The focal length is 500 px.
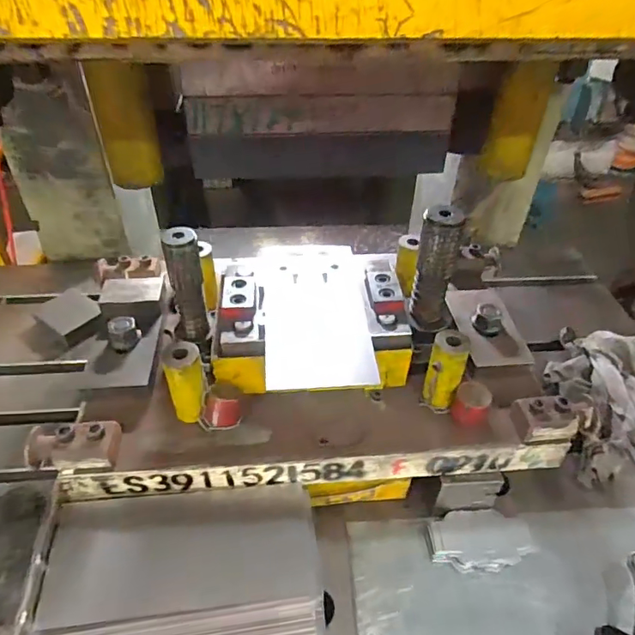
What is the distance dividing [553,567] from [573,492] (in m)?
0.12

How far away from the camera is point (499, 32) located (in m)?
0.17

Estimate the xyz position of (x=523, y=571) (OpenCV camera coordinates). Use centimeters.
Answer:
(24.3, 30.0, 59.5)

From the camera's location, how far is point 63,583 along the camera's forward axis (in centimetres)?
49.2

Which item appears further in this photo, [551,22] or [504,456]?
[504,456]

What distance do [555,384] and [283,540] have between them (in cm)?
49.5

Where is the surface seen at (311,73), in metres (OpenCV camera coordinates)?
(-0.005, -0.183, 0.377)

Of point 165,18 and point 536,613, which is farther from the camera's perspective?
point 536,613

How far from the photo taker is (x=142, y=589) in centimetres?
52.8

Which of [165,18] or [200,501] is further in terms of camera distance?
[200,501]

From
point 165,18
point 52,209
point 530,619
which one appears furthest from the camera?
point 52,209

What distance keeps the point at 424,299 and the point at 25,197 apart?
79.6 cm

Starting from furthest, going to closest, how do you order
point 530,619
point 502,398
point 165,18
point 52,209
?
point 52,209 → point 502,398 → point 530,619 → point 165,18

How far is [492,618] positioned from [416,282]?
0.39m

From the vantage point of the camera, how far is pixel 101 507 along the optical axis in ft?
1.75

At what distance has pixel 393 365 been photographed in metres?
0.61

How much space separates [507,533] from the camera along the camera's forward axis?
0.62m

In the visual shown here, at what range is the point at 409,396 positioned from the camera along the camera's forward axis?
0.62 m

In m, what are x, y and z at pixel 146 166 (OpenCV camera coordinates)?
(-0.133, -0.117, 0.390)

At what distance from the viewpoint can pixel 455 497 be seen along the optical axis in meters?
0.60

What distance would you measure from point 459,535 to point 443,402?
0.548 feet

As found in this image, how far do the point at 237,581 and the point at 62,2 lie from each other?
55.5 cm

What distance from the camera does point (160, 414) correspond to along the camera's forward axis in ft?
1.95
